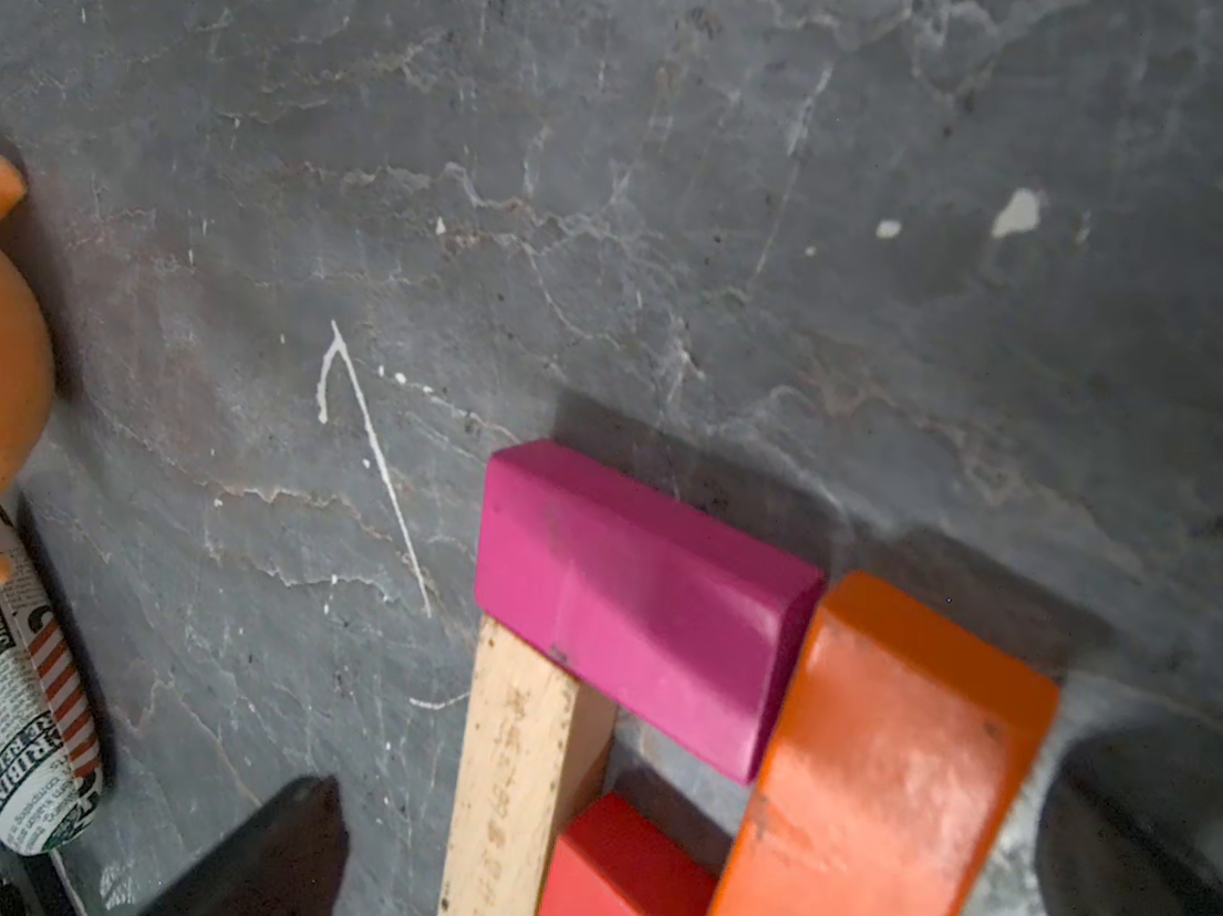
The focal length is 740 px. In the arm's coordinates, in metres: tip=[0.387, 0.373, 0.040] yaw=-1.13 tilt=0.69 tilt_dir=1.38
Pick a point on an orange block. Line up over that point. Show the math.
Orange block: at (874, 807)
Spot straight below the gripper: (751, 772)
Error right in the image ≈ 0.018 m
Error up in the image ≈ 0.001 m
Image right, in the arm's axes = (cos(yaw), sin(yaw)) = (cos(-1.13), sin(-1.13)) = (0.427, -0.904)
Image up, in the arm's axes = (-sin(yaw), cos(yaw)) = (0.904, 0.427)
Move = error right × image right + error up × image up = 0.018 × (0.427, -0.904) + 0.001 × (0.904, 0.427) = (0.009, -0.016) m
Target = tip + move = (0.387, 0.373) + (0.009, -0.016) = (0.396, 0.357) m
Distance to move = √(0.009² + (-0.016)²) = 0.018 m
Already lined up (within 0.02 m)? 0.018 < 0.02, so yes
